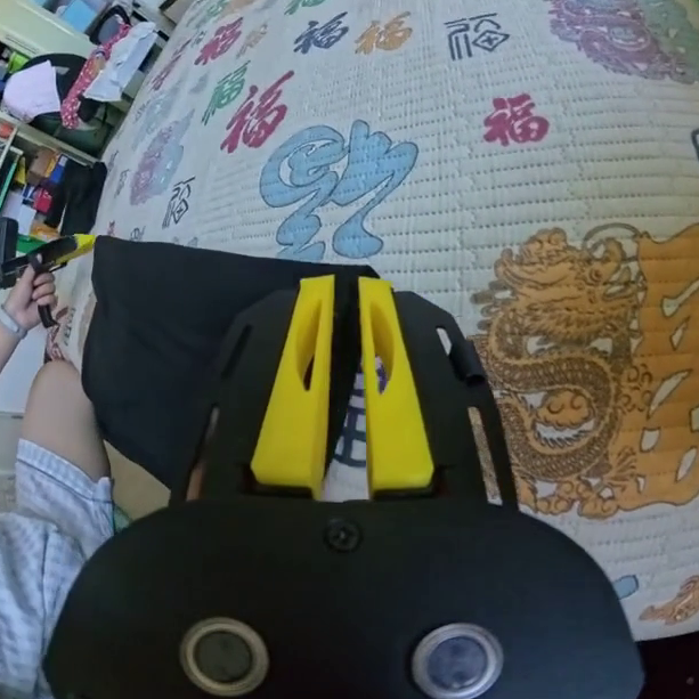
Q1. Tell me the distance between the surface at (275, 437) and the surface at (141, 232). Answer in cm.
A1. Approximately 48.0 centimeters.

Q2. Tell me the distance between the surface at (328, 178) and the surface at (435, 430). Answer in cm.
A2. Approximately 22.9 centimeters.

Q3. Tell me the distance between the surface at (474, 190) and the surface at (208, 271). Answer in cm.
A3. Approximately 23.9 centimeters.

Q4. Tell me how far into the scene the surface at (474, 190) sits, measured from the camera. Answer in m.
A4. Close to 0.178 meters.

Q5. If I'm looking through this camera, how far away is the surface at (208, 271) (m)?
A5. The surface at (208, 271) sits about 0.276 meters away.

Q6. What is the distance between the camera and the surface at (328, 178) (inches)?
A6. I'd say 9.2 inches.

